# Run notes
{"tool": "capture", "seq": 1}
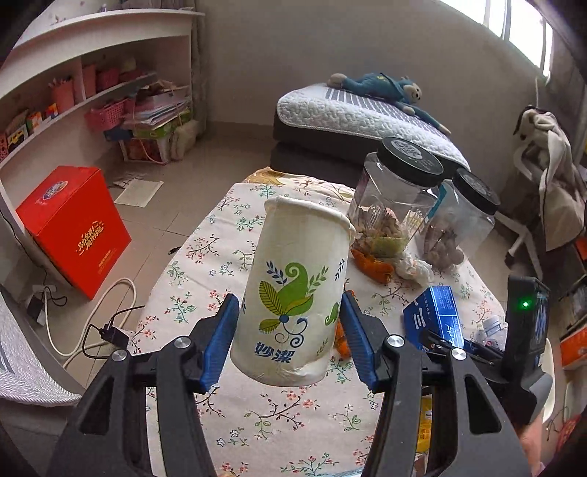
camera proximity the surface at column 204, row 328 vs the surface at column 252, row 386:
the surface at column 204, row 328
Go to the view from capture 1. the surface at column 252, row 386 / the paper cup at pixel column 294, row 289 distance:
18.2 centimeters
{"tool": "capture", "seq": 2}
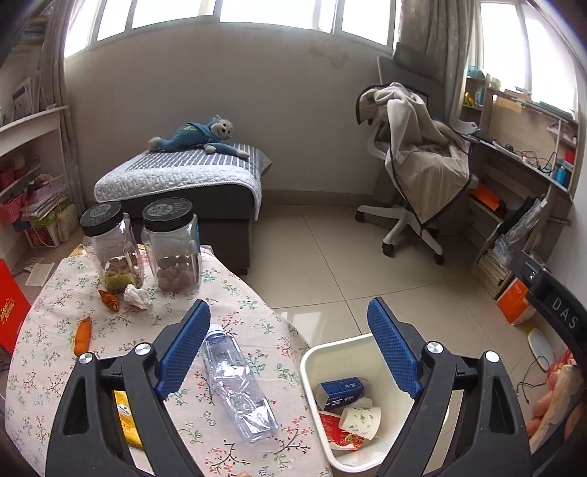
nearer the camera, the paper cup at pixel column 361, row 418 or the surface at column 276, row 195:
the paper cup at pixel column 361, row 418
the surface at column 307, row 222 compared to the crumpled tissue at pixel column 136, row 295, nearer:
the crumpled tissue at pixel column 136, row 295
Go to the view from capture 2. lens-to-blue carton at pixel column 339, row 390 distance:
41.4 centimeters
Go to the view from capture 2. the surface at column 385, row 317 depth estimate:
9.3 centimeters
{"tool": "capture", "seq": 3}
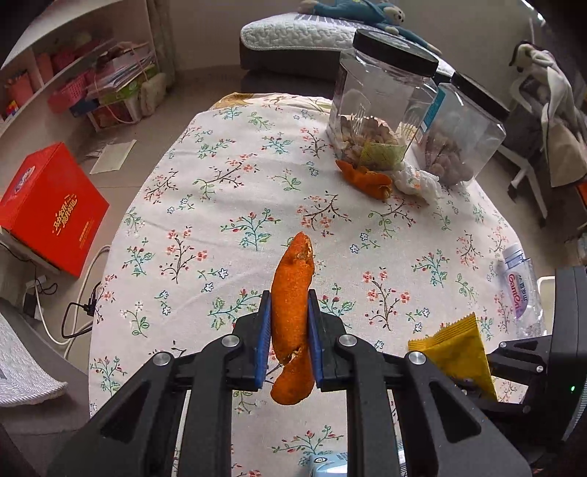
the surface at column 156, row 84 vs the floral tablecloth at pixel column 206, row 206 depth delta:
46.3 centimeters
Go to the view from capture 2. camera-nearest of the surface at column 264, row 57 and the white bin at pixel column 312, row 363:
the white bin at pixel column 312, row 363
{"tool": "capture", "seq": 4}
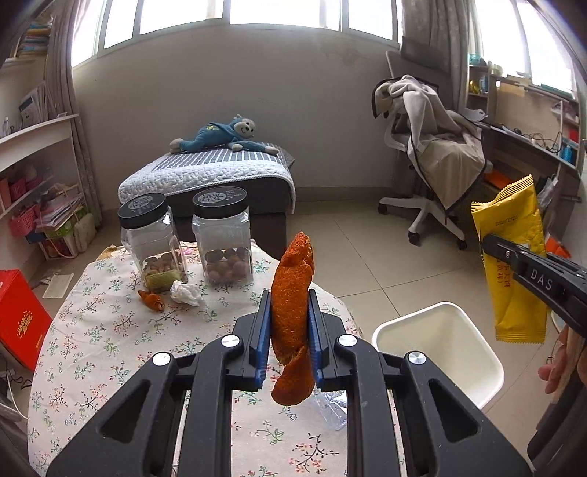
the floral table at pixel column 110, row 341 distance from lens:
26.7 centimeters
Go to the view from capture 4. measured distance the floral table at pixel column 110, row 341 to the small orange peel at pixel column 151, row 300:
11.4 centimeters
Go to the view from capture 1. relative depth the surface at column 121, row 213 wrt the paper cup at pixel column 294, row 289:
61.4 centimeters
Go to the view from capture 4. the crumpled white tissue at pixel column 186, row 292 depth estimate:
33.8 centimeters
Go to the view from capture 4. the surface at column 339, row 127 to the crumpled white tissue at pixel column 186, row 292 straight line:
118.8 centimeters
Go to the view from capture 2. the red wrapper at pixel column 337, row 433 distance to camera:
33.9 centimeters
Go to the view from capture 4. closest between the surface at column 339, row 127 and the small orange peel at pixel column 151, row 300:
the small orange peel at pixel column 151, row 300
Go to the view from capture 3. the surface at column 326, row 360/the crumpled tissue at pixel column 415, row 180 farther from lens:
the crumpled tissue at pixel column 415, row 180
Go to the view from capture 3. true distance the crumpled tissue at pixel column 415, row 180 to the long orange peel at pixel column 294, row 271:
20.0 centimeters
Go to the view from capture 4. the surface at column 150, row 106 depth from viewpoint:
86.3 centimeters
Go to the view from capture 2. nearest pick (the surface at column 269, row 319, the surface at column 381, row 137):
the surface at column 269, row 319
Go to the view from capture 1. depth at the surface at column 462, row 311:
28.3 centimeters
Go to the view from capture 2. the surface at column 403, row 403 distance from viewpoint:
33.6 centimeters
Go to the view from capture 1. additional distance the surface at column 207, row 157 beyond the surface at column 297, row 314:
90.5 centimeters
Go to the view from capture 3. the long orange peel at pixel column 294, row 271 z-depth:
11.1 centimeters
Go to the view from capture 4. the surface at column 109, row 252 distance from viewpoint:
46.6 centimeters
